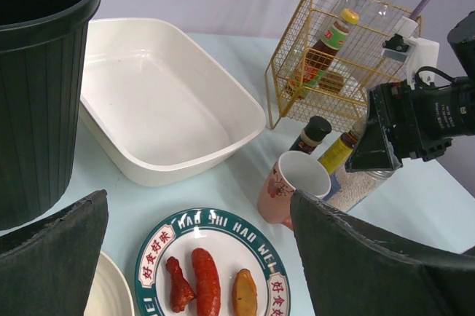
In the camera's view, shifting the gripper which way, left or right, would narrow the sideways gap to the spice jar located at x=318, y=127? Right.
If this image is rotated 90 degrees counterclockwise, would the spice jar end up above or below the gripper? Above.
